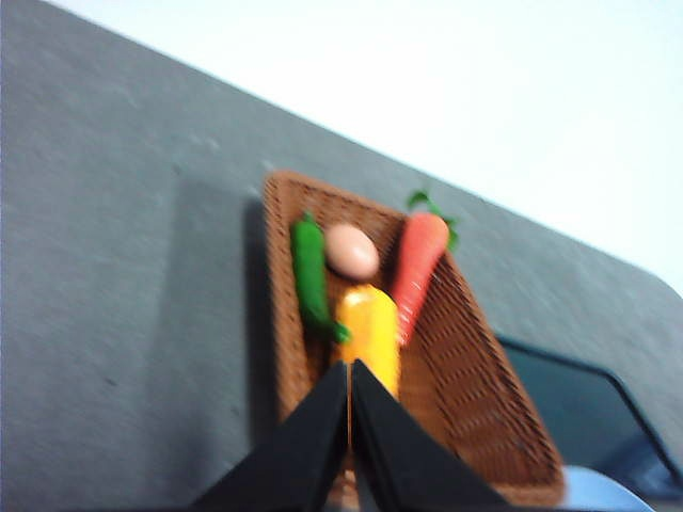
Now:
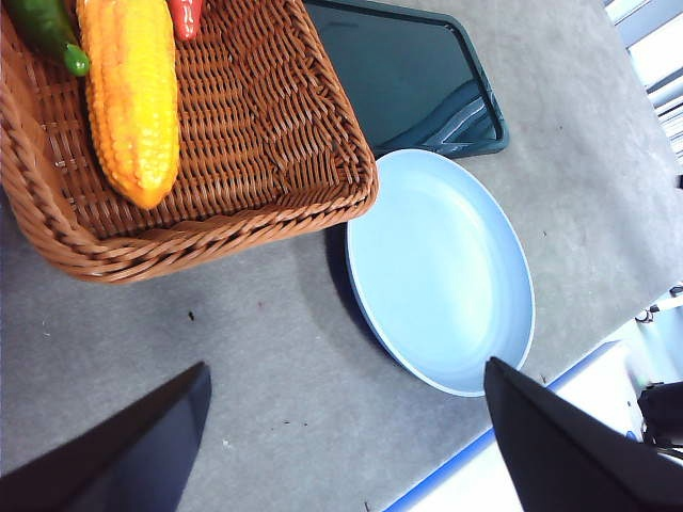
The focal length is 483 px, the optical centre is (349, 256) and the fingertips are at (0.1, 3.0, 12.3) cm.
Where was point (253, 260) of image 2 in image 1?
out of view
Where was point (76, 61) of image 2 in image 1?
[344, 334]
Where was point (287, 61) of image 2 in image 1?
[479, 372]
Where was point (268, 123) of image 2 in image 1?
[455, 419]
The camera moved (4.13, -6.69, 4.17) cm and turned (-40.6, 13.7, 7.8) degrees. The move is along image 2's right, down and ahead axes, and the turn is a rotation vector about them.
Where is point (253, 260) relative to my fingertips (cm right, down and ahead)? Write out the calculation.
In image 1: out of view, so can't triangulate
Depth by eye ~ 31.1 cm
Right of the camera = (x - centre x) * depth / focal length = (253 - 349) * 31.1 / 483 = -6.2 cm
Down from the camera = (y - centre y) * depth / focal length = (260 - 256) * 31.1 / 483 = 0.3 cm
Offset = (right, down, depth) - fingertips = (-6.2, 0.3, 31.1) - (0.1, 3.0, 12.3) = (-6.3, -2.7, 18.8) cm
Between the fingers? no
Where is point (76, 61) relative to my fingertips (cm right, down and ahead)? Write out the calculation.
In image 1: (344, 334)
Lens distortion: small
Corrected for the turn = (344, 334) rotated by (40.6, -13.7, -7.8) degrees = (196, -34)
Parallax in x = 196 - 76 = 120 px
Pixels from centre = 196 - 349 = -153 px
Depth = (focal length * move right - pixels from centre * move ahead) / parallax = (483 * 4.13 - (-153) * 4.17) / 120 = (1994.79 - (-638.01)) / 120 = 2632.8 / 120 = 21.9 cm
Right of the camera = (x - centre x) * depth / focal length = (76 - 349) * 21.9 / 483 = -12.4 cm
Down from the camera = (y - centre y) * depth / focal length = (61 - 256) * 21.9 / 483 = -8.8 cm
Offset = (right, down, depth) - fingertips = (-12.4, -8.8, 21.9) - (0.1, 3.0, 12.3) = (-12.5, -11.8, 9.6) cm
Between the fingers? no
